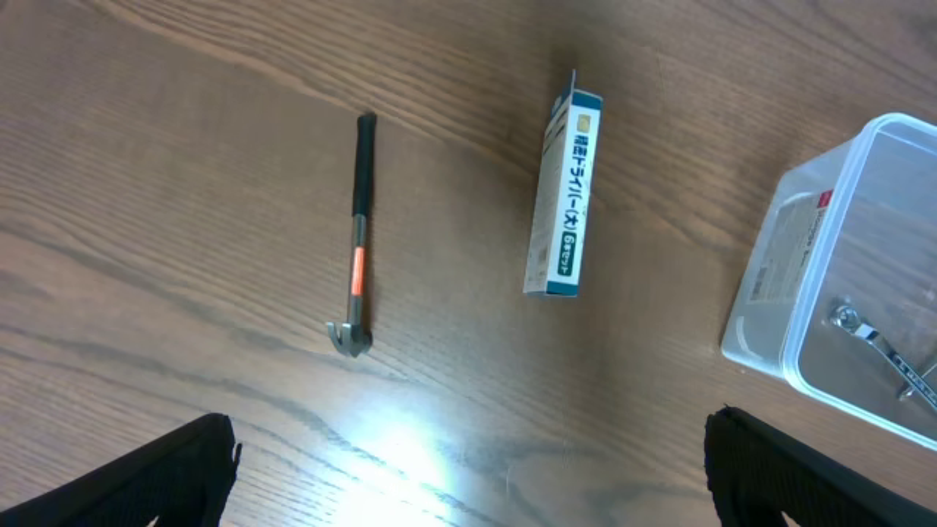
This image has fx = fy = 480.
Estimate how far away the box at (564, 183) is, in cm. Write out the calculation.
True size: about 13.4 cm
Opposite edges: (549, 295), (577, 90)
Size in pixels = sqrt((577 - 549)^2 + (295 - 90)^2) = 207 px
Depth = focal length * true size / size in pixels = 480 * 13.4 / 207 = 31.1 cm
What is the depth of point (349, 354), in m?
0.336
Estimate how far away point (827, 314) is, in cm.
38.1
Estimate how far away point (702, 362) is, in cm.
37.5
